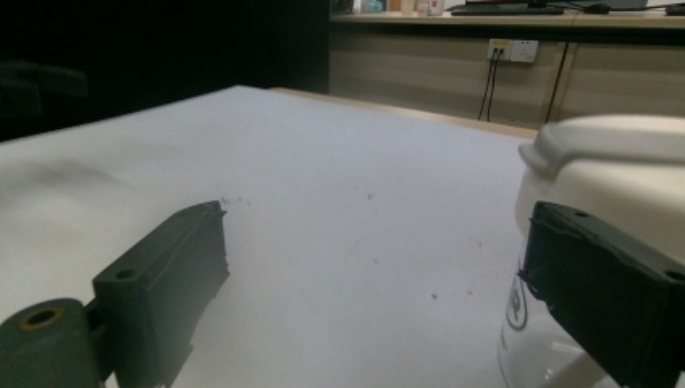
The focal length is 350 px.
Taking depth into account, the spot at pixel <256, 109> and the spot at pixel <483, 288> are 19 inches apart.
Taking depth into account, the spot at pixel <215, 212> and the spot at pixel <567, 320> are 3 inches apart.
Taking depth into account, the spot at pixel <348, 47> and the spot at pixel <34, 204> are 63 inches apart.
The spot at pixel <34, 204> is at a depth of 13 inches.
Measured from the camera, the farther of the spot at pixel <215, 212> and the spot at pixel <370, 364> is the spot at pixel <370, 364>.
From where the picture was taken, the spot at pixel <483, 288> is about 8 inches away.
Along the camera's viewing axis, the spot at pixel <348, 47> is 68 inches out.
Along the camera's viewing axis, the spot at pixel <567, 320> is 3 inches out.
